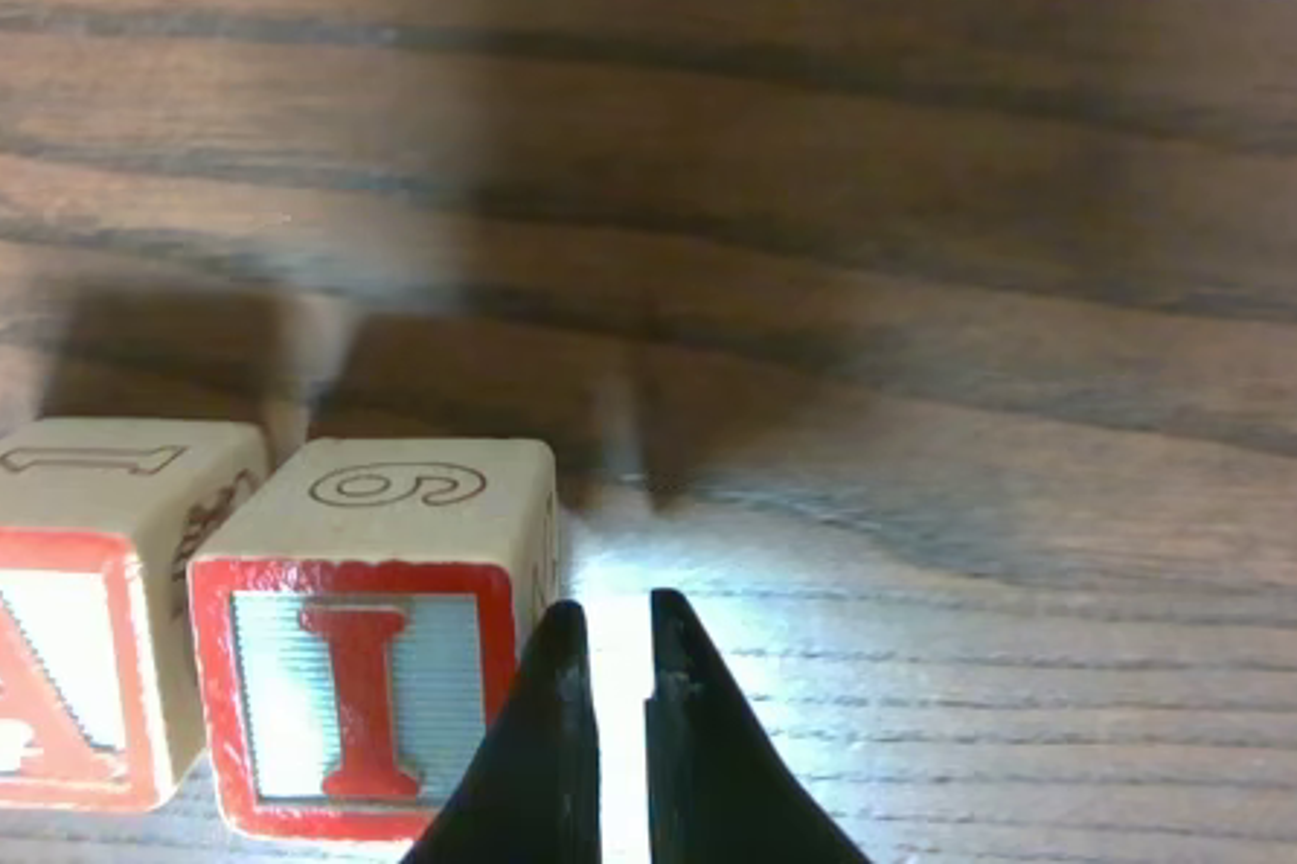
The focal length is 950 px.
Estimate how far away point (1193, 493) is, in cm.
10.6
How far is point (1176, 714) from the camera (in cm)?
11.3
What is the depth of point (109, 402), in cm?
11.2
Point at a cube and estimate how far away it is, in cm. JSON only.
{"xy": [10, 574], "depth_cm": 8.4}
